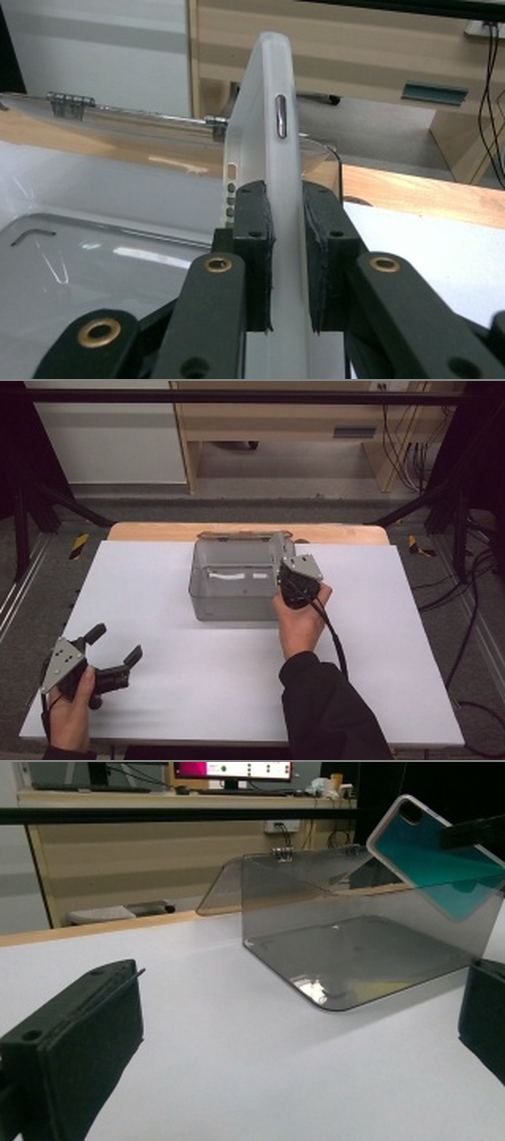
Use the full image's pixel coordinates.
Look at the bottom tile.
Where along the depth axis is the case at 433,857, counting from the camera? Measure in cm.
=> about 36.6 centimetres
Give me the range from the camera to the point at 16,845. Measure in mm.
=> about 1167 millimetres
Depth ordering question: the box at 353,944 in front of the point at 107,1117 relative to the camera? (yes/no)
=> no
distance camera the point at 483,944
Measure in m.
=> about 0.343 metres
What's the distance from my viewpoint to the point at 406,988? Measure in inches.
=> about 12.1 inches
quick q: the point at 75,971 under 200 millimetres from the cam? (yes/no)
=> no
